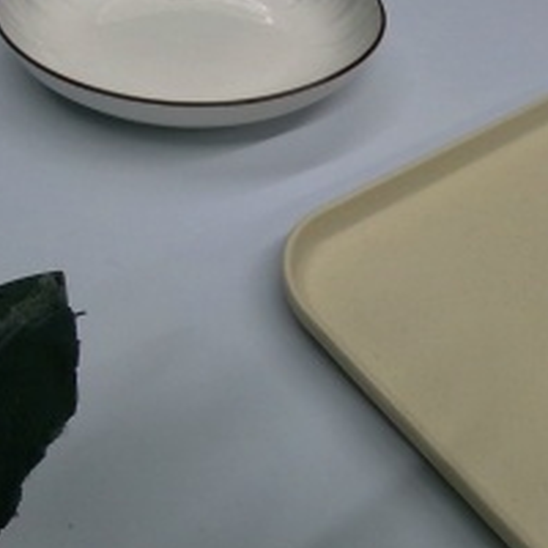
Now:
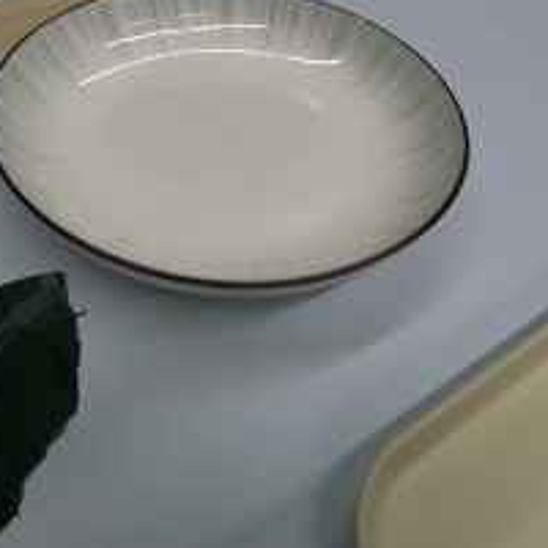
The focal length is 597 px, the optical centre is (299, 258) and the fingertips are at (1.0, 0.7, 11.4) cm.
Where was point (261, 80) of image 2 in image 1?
out of view
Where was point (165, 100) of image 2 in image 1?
[139, 12]
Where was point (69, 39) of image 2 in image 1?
out of view
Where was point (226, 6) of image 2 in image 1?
out of view
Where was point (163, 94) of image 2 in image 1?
[137, 8]
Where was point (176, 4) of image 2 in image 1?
out of view
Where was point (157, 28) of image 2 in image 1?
out of view
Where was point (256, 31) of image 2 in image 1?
out of view
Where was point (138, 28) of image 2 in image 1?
out of view
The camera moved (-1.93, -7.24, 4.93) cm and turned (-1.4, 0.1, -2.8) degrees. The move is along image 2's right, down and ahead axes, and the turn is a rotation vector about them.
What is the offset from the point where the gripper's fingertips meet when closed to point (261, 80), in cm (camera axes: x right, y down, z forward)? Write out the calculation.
In image 1: out of view, so can't triangulate
Depth ≈ 28.4 cm
Right of the camera = (x − centre x) × depth ÷ focal length = (261 − 299) × 28.4 ÷ 597 = -1.8 cm
Down from the camera = (y − centre y) × depth ÷ focal length = (80 − 258) × 28.4 ÷ 597 = -8.5 cm
From the fingertips = (right, down, depth) − fingertips = (-1.8, -8.5, 28.4) − (1.0, 0.7, 11.4) = (-2.8, -9.2, 17.0) cm
Between the fingers? no
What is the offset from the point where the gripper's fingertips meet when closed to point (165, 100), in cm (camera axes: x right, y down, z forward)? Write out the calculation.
In image 1: (139, 12)
Lens distortion: small
Without the rotation = (139, 12) rotated by (1.4, -0.1, 2.8) degrees = (149, -13)
Disparity in y = -13 − 100 = -113 px
Pixels from centre = -13 − 258 = -271 px
Depth = (focal length × move down − pixels from centre × move ahead) ÷ disparity = (597 × (-7.24) − (-271) × 4.93) ÷ (-113) = (-4322.28 − (-1336.03)) ÷ (-113) = -2986.25 ÷ (-113) = 26.4 cm
Right of the camera = (x − centre x) × depth ÷ focal length = (165 − 299) × 26.4 ÷ 597 = -5.9 cm
Down from the camera = (y − centre y) × depth ÷ focal length = (100 − 258) × 26.4 ÷ 597 = -7.0 cm
From the fingertips = (right, down, depth) − fingertips = (-5.9, -7.0, 26.4) − (1.0, 0.7, 11.4) = (-6.9, -7.7, 15.0) cm
Between the fingers? no
